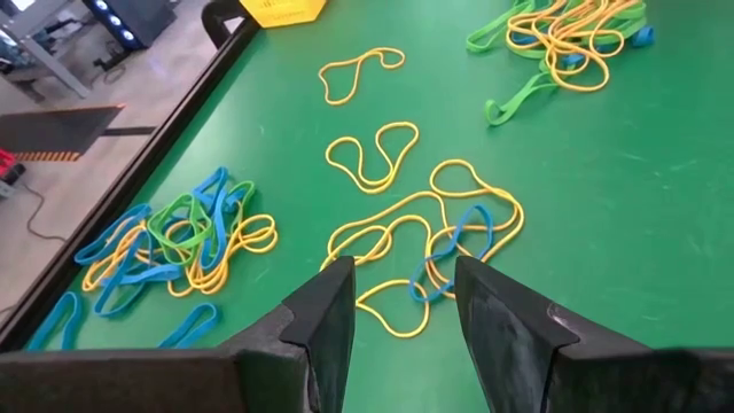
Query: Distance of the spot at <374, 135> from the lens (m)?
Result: 0.336 metres.
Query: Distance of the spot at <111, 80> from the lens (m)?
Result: 2.775 metres.
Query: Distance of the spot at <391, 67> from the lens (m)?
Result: 0.387 metres.
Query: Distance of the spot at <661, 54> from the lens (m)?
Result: 0.291 metres.
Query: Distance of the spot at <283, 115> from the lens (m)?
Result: 0.398 metres.
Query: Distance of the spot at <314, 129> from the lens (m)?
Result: 0.367 metres.
